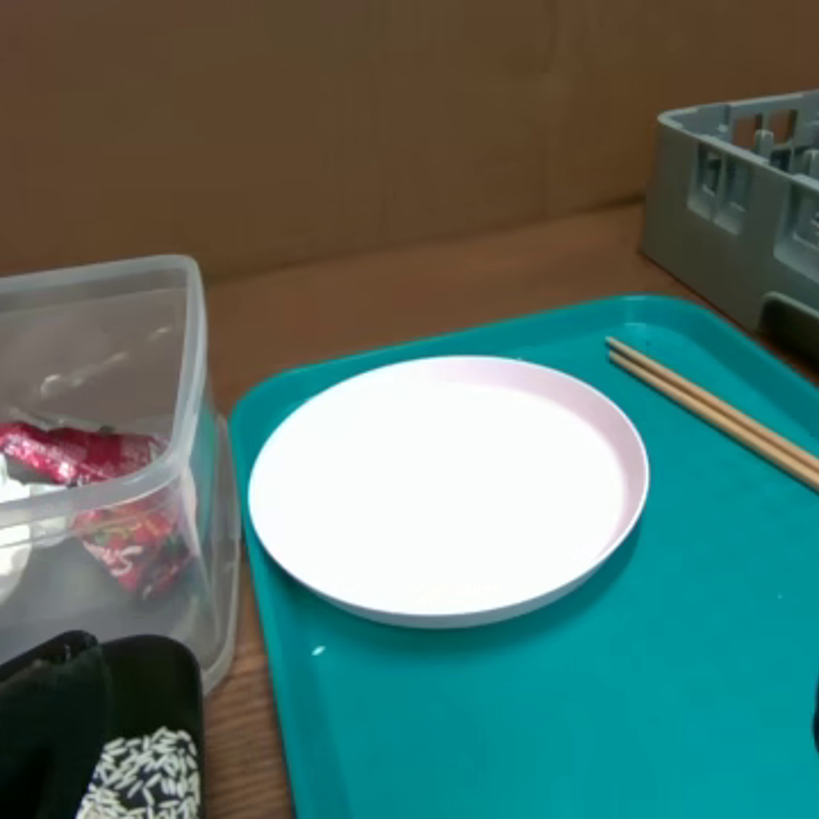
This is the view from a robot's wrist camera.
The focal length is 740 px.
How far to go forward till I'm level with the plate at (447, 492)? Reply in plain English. Approximately 23.5 cm.
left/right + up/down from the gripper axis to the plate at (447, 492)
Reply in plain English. The alignment correction needed for the plate at (447, 492) in the gripper frame is 0.9 cm left and 12.1 cm down.
